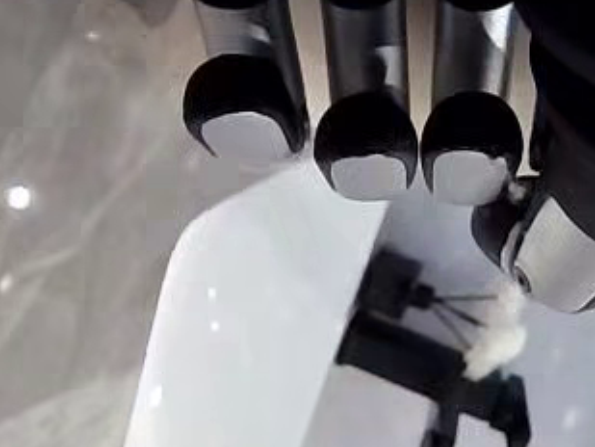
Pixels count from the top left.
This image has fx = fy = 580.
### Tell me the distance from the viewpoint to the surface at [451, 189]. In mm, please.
102 millimeters

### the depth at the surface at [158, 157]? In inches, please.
5.9 inches

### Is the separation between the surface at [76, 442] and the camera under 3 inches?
nope

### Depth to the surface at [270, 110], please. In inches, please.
3.9 inches

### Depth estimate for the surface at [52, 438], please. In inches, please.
5.7 inches

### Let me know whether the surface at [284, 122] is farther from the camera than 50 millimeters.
yep

